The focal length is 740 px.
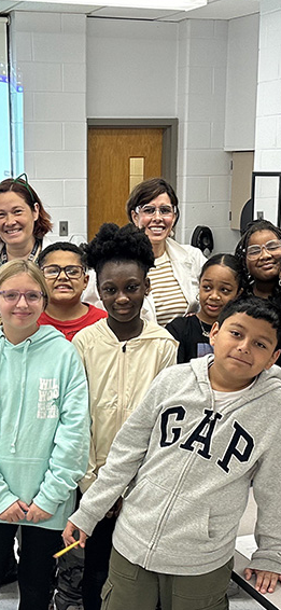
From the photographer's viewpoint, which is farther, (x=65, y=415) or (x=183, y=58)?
(x=183, y=58)

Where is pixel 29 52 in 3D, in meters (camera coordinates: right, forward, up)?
(-0.82, 5.57, 1.88)

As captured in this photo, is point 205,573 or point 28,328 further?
point 28,328

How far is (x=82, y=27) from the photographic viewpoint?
566 centimetres

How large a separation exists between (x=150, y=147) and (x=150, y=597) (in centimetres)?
495

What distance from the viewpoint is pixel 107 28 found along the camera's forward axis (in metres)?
5.88

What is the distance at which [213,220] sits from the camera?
6383mm

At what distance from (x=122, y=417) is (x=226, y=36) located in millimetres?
4852

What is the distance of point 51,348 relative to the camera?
2.12 m

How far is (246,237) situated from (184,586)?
1404 millimetres

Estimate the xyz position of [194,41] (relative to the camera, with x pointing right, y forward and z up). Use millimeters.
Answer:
(435, 6056, 2125)

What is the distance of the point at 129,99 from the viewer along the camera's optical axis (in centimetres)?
609

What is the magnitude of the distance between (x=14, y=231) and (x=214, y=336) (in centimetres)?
110

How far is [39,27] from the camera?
5547 mm

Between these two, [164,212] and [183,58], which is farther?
[183,58]

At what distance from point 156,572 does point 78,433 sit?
443 mm

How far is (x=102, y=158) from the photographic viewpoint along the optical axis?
622 cm

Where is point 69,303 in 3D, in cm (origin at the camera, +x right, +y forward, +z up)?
(-23, 243, 1)

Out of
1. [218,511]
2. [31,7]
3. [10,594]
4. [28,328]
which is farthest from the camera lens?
[31,7]

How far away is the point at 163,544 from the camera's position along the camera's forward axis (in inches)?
69.8

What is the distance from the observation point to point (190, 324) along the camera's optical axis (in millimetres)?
2480

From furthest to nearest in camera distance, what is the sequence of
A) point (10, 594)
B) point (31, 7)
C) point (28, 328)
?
point (31, 7), point (10, 594), point (28, 328)

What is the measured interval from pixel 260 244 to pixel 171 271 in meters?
0.34
